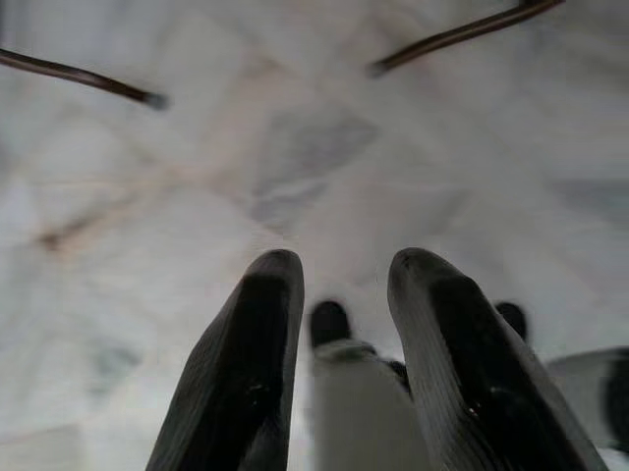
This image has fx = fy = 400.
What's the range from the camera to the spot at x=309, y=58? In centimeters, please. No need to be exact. 74 cm.
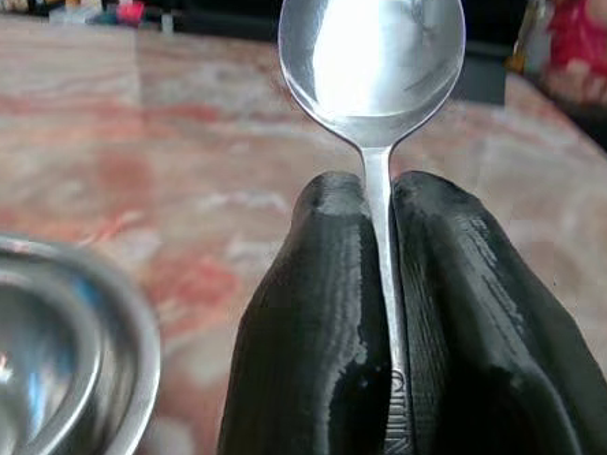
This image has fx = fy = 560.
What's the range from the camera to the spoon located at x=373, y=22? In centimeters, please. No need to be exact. 12 cm.
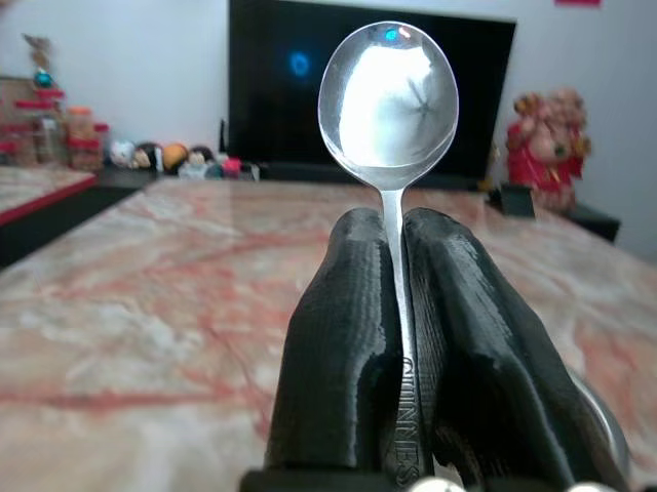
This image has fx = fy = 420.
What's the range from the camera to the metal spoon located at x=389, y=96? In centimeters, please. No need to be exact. 12 cm.
